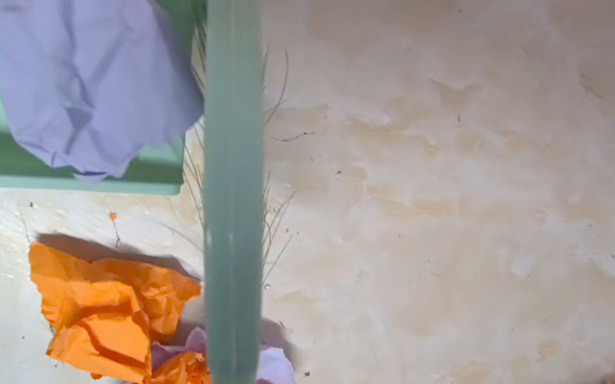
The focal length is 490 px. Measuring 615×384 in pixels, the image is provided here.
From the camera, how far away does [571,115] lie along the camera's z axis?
28.4 centimetres

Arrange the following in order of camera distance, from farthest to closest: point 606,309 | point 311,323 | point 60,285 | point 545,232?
point 606,309, point 545,232, point 311,323, point 60,285

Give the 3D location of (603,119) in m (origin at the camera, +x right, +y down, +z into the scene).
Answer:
(0.156, -0.038, 0.290)

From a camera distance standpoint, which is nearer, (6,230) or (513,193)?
(6,230)

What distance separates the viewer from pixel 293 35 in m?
0.233

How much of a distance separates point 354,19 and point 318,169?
2.79 inches

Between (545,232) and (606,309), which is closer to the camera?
(545,232)

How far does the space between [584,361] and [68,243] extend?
304 mm

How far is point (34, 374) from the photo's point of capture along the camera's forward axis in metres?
0.237

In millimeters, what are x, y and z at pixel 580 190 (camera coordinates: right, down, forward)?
(147, -3, 296)

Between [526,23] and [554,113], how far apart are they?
4.8 cm

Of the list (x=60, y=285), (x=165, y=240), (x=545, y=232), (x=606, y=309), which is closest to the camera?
(x=60, y=285)

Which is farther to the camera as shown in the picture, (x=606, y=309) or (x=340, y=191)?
(x=606, y=309)

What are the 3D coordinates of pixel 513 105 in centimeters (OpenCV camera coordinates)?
(10.5, -4.4, 27.3)

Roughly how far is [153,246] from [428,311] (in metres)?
0.156

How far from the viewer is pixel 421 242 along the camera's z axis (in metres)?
0.278

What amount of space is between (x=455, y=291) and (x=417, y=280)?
2.4 cm

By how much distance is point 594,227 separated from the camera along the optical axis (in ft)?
1.000

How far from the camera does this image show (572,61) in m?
0.276

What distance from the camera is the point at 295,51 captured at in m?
0.235

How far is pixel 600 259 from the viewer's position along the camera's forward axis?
311 mm

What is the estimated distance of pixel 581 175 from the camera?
0.294 metres

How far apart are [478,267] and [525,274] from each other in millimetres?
29
